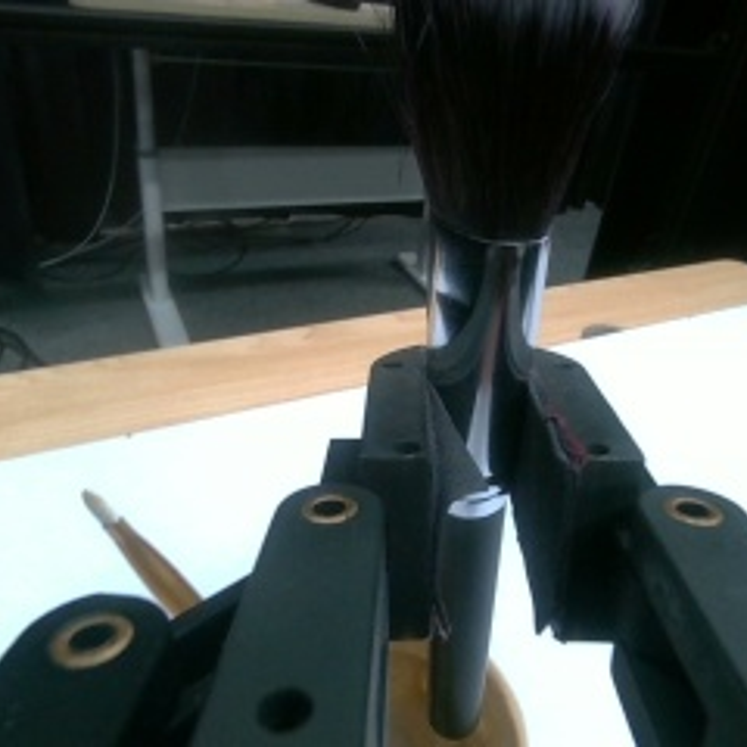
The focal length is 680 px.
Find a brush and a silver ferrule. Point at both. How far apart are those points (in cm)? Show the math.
Brush: at (508, 60), depth ≈ 6.6 cm
Silver ferrule: at (483, 272), depth ≈ 8.2 cm
Offset across the image ≈ 1.9 cm
Depth offset = 8.2 − 6.6 = 1.6 cm
Total distance = √(offset across the image² + depth offset²) = √(1.9² + 1.6²) = 2.5 cm
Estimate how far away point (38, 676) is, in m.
0.052
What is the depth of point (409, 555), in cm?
7.8
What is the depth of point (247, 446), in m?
0.336
